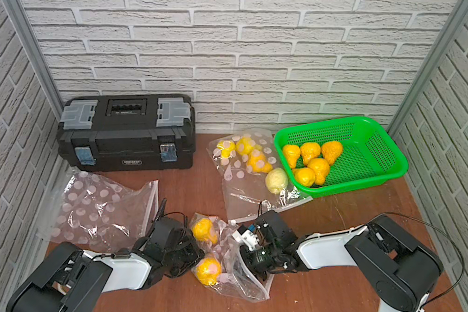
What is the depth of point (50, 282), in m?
0.476
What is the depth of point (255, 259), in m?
0.824
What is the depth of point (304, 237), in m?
0.749
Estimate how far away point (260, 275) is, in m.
0.850
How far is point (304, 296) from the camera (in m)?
0.866
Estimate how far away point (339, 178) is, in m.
1.100
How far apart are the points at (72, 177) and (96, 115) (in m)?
0.200
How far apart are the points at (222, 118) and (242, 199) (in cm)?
33.8
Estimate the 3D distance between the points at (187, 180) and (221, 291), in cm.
38.9
